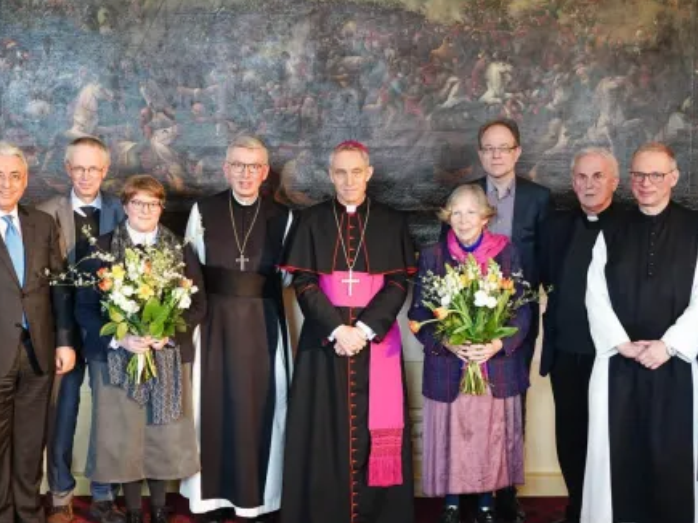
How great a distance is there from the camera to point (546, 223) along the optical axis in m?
5.35

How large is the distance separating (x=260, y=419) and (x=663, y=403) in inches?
90.0

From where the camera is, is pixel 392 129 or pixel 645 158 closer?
pixel 645 158

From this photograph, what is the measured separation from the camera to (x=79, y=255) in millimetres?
5192

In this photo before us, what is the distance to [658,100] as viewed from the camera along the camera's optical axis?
6296 millimetres

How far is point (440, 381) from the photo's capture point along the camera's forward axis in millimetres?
5048

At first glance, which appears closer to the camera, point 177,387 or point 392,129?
point 177,387

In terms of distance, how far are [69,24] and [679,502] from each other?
4.92 metres

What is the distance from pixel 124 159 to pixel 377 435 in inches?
107

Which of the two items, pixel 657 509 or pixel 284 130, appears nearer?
pixel 657 509

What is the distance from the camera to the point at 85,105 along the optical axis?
20.6 ft

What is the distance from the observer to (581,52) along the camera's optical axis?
6273 millimetres

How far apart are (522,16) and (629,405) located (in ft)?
9.63

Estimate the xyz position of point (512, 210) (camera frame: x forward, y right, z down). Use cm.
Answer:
(552, 101, -31)

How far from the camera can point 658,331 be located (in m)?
4.58

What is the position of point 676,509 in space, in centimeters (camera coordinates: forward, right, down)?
(451, 166, 125)

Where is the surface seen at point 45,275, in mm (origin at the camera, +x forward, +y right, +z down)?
(4880, -1666, 75)

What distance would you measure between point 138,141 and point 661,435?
12.9 ft

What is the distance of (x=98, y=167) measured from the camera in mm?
5233

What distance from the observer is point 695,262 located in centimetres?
457

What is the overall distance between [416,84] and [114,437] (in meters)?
3.13
